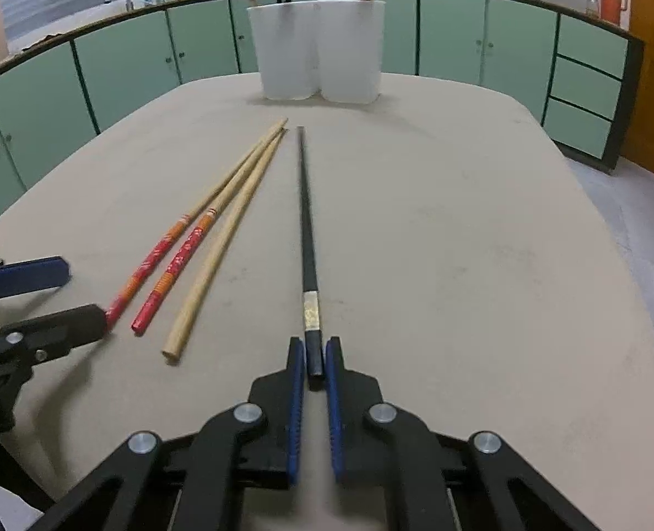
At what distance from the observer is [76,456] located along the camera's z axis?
0.305 feet

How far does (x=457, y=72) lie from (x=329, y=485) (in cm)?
190.7

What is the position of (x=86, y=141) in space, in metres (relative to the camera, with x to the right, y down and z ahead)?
(-1.079, -0.566, 1.168)

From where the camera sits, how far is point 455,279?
0.512ft

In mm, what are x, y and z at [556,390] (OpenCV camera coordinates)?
(96, 51, 110)

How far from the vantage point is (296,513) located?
0.087 meters

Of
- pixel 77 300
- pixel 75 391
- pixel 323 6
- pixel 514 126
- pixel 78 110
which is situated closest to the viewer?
pixel 75 391

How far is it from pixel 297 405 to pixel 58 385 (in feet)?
0.404

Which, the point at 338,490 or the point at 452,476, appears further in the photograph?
the point at 338,490

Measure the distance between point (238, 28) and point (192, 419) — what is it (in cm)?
211.6

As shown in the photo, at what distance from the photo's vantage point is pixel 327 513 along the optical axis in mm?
87

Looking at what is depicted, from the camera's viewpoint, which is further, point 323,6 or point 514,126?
point 514,126

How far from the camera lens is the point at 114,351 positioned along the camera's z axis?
131mm

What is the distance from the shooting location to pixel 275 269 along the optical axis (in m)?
0.165

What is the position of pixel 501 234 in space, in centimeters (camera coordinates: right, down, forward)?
(10.3, -1.8, 18.0)

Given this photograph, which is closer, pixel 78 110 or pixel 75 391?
pixel 75 391

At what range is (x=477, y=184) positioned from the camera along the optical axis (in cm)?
21.9

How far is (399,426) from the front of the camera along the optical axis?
0.074 metres

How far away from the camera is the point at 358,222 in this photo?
190 mm

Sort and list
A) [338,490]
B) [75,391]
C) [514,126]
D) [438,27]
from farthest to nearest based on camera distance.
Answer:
[438,27] → [514,126] → [75,391] → [338,490]

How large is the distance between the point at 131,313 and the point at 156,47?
1.674m

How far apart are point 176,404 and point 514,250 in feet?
0.602

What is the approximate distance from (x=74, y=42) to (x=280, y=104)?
1.366 m
